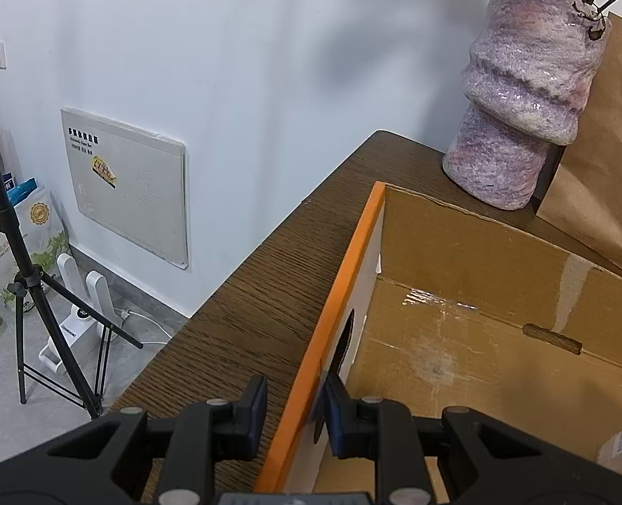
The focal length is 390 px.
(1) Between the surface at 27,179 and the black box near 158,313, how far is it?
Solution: There isn't a black box in this view.
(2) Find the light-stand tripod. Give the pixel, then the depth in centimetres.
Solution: 29,283, 53.0 centimeters
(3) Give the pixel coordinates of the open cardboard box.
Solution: 483,315
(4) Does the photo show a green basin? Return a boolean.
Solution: false
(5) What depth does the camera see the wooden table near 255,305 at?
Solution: In this image, the depth of the wooden table near 255,305 is roughly 23.5 centimeters.
